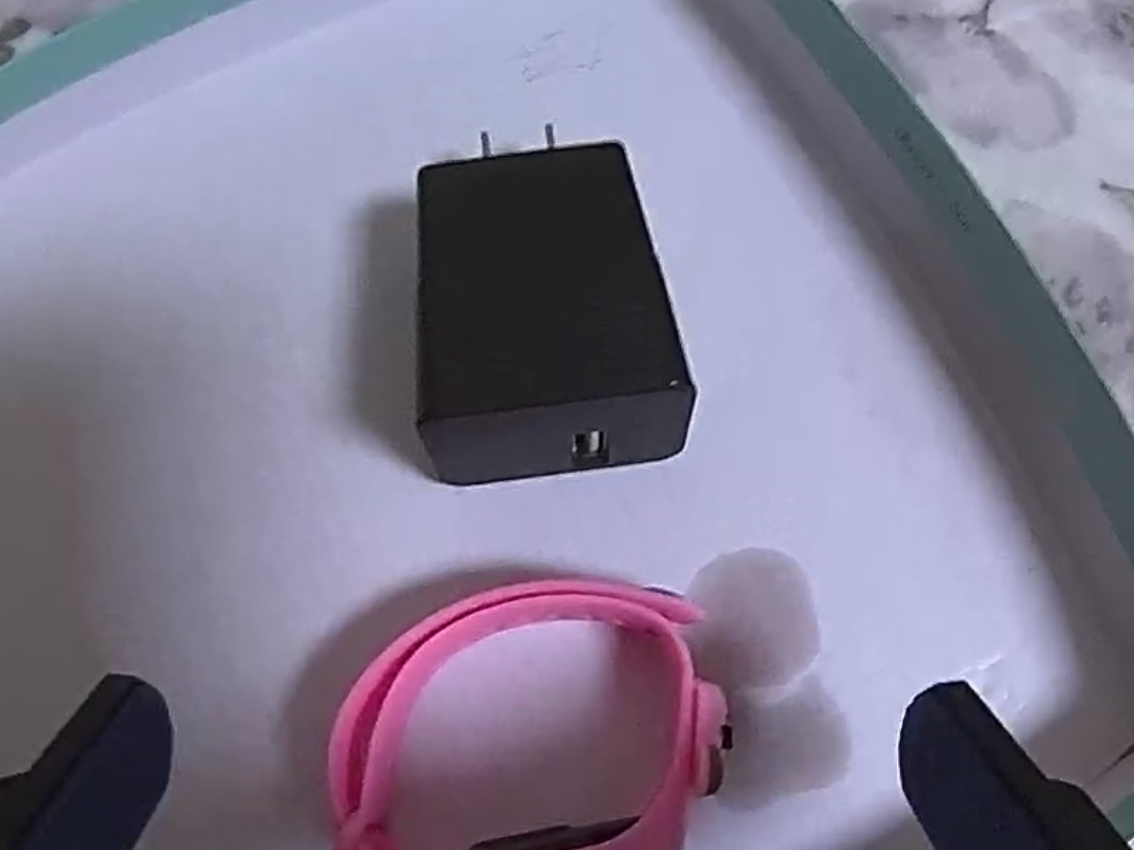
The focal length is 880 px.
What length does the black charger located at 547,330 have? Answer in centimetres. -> 5.5
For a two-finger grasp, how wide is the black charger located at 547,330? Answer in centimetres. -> 3.9
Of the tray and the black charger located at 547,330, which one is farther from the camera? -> tray
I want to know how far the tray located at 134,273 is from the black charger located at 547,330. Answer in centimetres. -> 10.1
